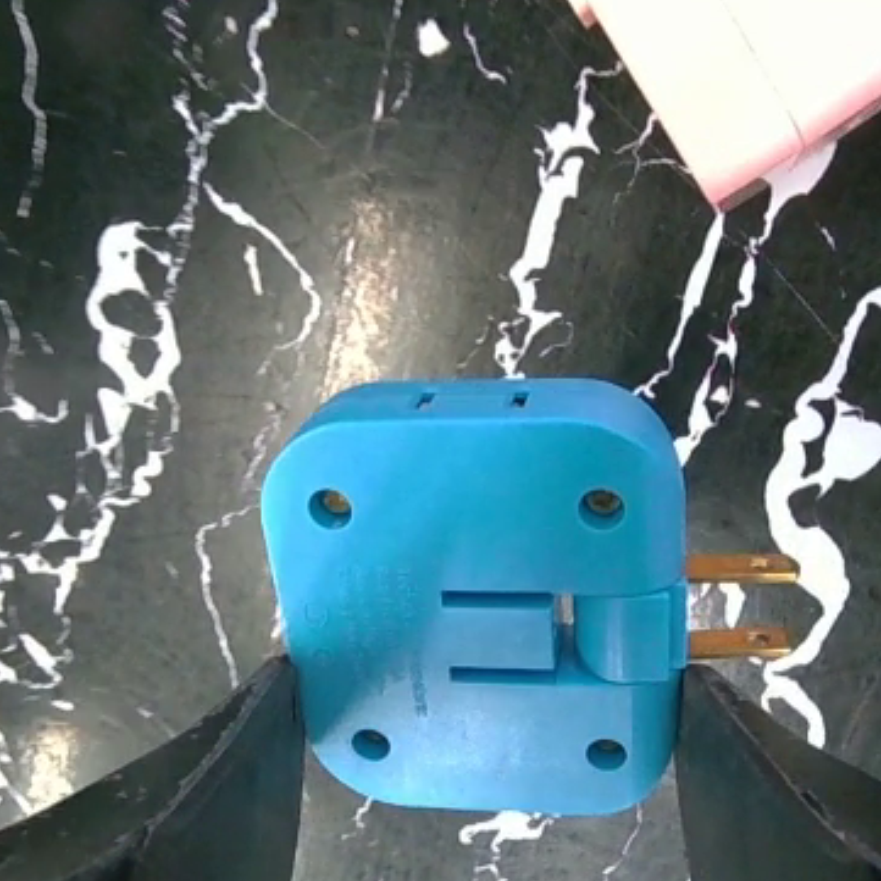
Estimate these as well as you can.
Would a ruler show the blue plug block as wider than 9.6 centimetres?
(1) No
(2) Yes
1
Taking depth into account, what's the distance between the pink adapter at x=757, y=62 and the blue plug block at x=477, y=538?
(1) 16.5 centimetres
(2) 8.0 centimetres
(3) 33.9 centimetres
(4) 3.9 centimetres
2
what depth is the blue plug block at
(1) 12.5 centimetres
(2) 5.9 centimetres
1
